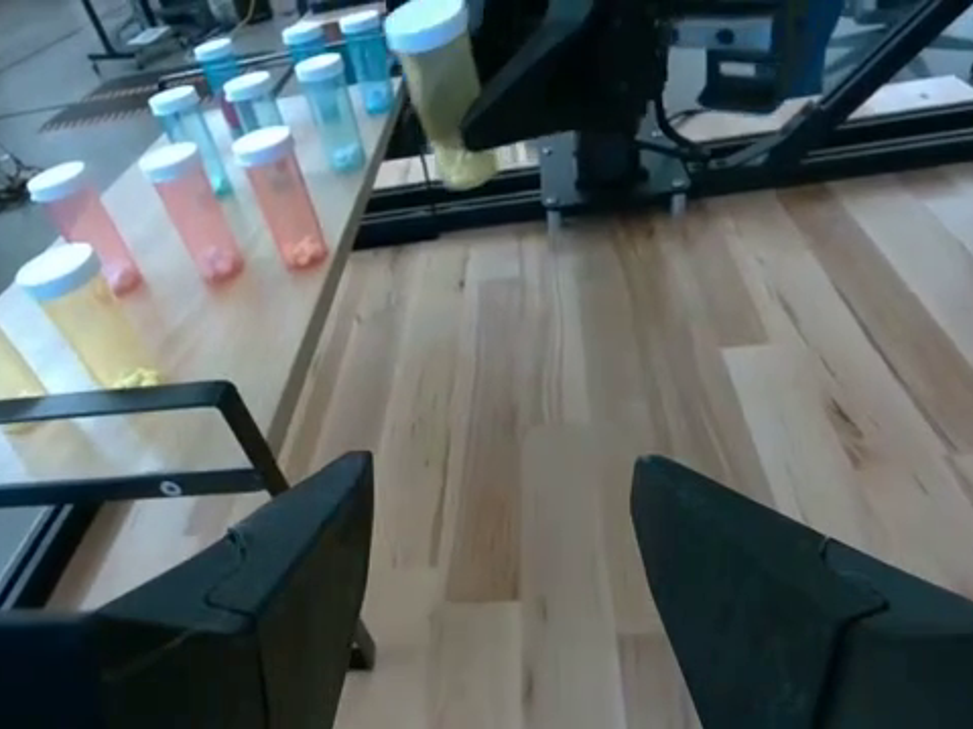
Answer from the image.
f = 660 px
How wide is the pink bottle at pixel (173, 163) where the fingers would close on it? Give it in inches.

0.9 inches

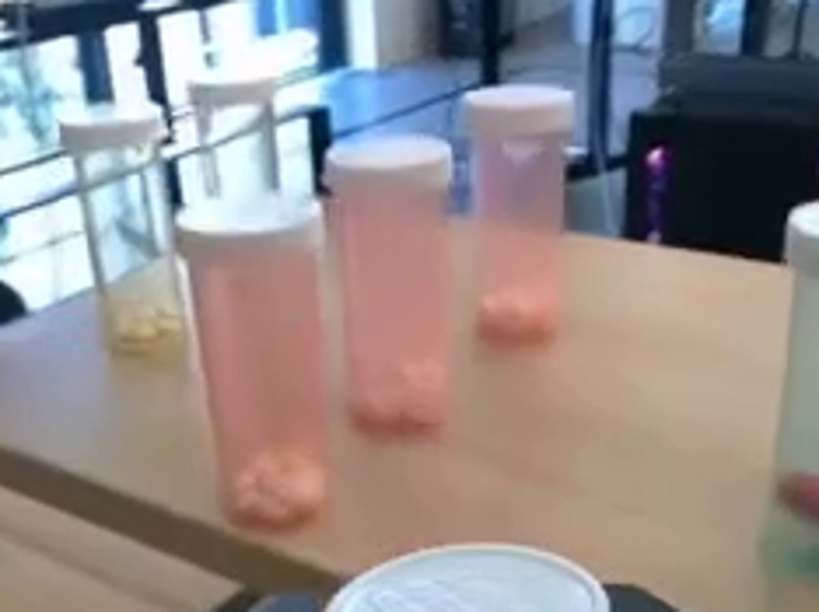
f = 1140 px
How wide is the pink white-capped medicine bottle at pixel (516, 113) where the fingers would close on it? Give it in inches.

0.9 inches

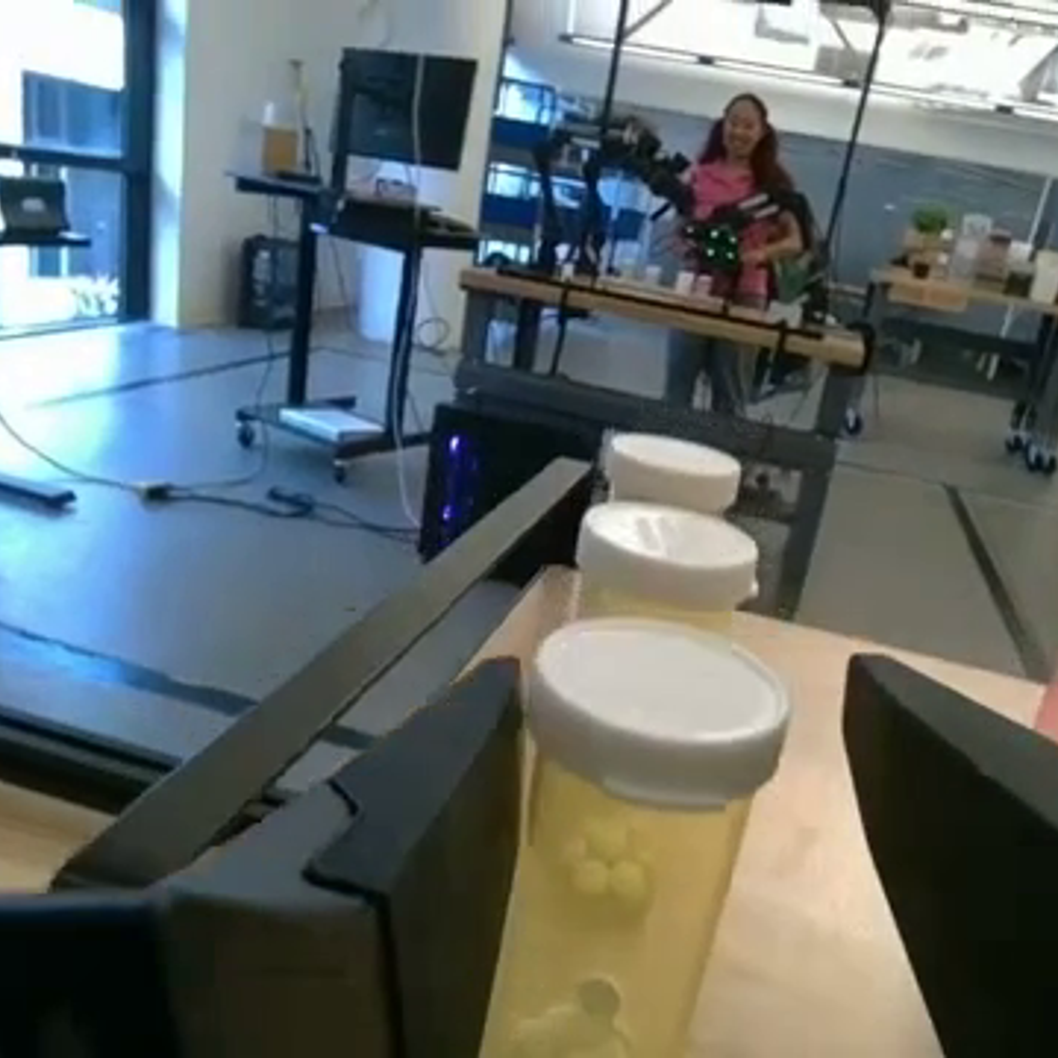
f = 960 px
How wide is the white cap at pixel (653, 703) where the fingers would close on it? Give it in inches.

1.0 inches

